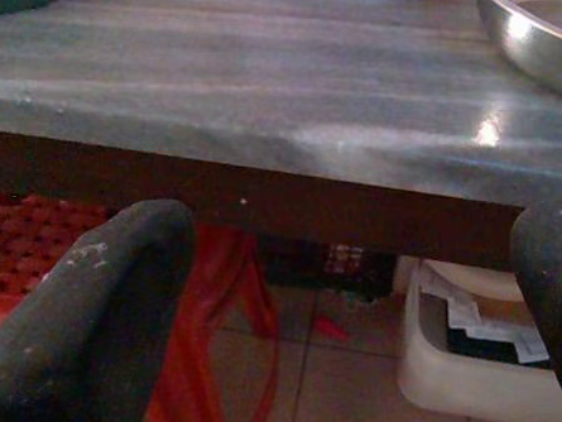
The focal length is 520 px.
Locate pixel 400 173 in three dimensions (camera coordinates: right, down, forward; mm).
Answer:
(39, -12, 164)

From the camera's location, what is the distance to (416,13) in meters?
0.222

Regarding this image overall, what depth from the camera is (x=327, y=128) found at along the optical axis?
16.3 centimetres

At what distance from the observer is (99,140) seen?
18.0 cm

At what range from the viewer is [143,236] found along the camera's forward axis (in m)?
0.081

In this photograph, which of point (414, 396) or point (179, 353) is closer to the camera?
point (179, 353)

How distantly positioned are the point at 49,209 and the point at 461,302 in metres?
0.498

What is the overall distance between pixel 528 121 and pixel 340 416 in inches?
29.72

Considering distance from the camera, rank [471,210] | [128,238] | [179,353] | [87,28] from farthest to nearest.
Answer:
1. [179,353]
2. [87,28]
3. [471,210]
4. [128,238]

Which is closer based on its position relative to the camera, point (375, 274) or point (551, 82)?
point (551, 82)

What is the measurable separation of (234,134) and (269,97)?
19 millimetres

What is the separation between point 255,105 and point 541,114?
0.099 m

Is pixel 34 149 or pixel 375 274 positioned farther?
pixel 375 274

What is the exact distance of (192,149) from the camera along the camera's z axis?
174 millimetres

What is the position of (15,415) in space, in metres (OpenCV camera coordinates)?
(-0.028, 0.022, 0.058)

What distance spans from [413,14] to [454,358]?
1.810 feet

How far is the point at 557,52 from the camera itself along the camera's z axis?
162 mm

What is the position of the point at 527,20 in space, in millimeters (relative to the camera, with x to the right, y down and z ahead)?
(83, -64, 164)

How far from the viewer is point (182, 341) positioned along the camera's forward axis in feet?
1.536

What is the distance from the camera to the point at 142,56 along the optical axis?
0.190m

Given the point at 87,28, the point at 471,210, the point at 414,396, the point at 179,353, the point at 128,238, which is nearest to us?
the point at 128,238

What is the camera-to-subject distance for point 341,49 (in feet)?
0.649

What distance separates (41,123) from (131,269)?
12.7cm
